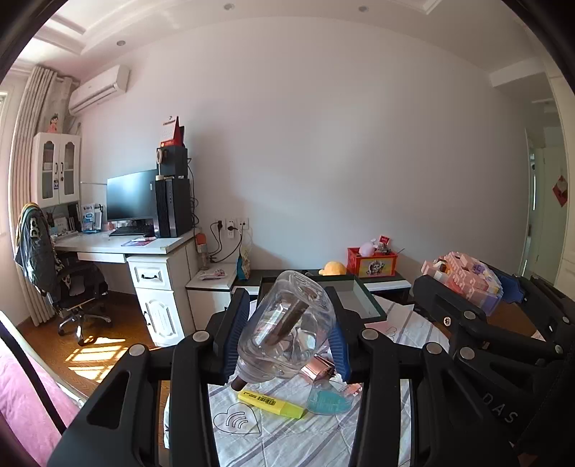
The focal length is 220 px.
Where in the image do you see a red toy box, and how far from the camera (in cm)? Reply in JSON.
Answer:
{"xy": [372, 262], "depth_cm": 141.8}

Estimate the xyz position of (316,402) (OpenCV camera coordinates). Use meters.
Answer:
(0.052, 0.256, 0.270)

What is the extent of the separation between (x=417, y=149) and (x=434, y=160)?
19.4cm

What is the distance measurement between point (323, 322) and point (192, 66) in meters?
2.040

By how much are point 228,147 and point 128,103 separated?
1146 millimetres

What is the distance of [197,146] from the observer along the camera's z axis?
4.781ft

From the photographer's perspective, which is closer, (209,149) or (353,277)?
(353,277)

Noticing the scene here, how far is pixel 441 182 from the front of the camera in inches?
59.44

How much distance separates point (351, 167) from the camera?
149.8cm

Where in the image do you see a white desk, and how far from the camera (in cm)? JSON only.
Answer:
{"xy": [143, 252], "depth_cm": 105.9}

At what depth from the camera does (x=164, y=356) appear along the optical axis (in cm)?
6.5

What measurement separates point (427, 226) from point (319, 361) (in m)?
1.738

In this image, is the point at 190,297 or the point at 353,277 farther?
the point at 190,297

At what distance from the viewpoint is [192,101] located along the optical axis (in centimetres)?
138.5

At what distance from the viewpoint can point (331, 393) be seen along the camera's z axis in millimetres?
286

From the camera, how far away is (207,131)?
1.437 meters

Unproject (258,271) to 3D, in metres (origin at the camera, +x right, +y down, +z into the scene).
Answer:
(-0.180, 0.252, 1.598)

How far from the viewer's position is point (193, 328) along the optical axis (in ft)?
4.339

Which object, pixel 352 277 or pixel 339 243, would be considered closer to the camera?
pixel 352 277

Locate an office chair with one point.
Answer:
(71,287)

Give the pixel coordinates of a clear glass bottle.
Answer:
(285, 332)

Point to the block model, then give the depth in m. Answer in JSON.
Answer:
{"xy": [464, 280], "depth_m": 0.093}
